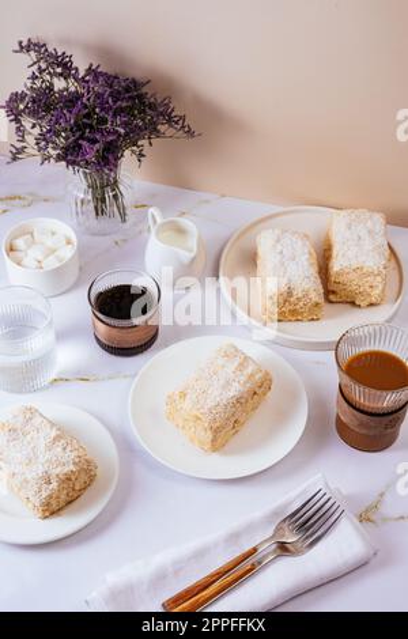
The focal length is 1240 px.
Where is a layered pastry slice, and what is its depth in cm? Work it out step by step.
Location: (218, 397)
Edges: (184, 434), (253, 360)
Size in the image = √((253 − 184)² + (434 − 360)²) = 101 px
Actual size ≈ 10.1 cm
Distance = focal length × actual size / size in the image = 1240 × 10.1 / 101 = 124.0 cm
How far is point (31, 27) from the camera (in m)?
1.410
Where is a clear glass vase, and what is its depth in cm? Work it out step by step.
Location: (101, 201)
Edges: (75, 173), (125, 230)
Size in the image = √((125 − 75)² + (230 − 173)²) = 76 px
Actual size ≈ 8.9 cm
Distance = focal length × actual size / size in the image = 1240 × 8.9 / 76 = 145.2 cm
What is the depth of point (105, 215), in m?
1.454
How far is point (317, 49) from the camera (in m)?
1.330
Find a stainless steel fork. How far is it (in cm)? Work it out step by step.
Location: (261, 552)
Edges: (167, 611), (337, 503)
Size in the image = √((337 − 167)² + (611 − 503)²) = 201 px
Actual size ≈ 18.9 cm
Distance = focal length × actual size / size in the image = 1240 × 18.9 / 201 = 116.6 cm
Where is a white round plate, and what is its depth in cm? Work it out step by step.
Location: (332, 312)
Edges: (227, 242), (385, 321)
Size in the image = √((385 − 227)² + (321 − 242)²) = 177 px
Actual size ≈ 19.8 cm
Distance = focal length × actual size / size in the image = 1240 × 19.8 / 177 = 138.7 cm
